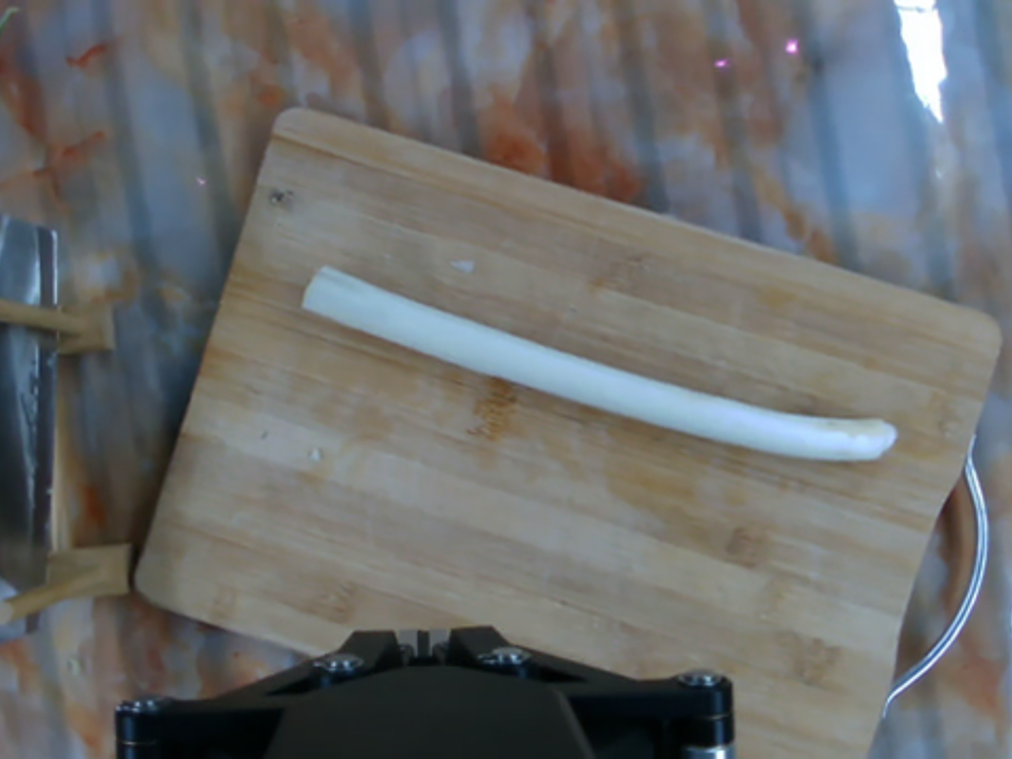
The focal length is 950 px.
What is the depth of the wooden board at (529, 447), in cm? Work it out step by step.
Actual span ≈ 33.2 cm
Opposite edges: (208, 351), (919, 564)
Apparent span = √((919 - 208)² + (564 - 351)²) = 742 px
Distance = focal length · actual span / apparent span = 950 · 33.2 / 742 = 42.5 cm
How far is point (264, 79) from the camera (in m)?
0.451
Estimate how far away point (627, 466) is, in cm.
42.7
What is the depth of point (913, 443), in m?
0.421
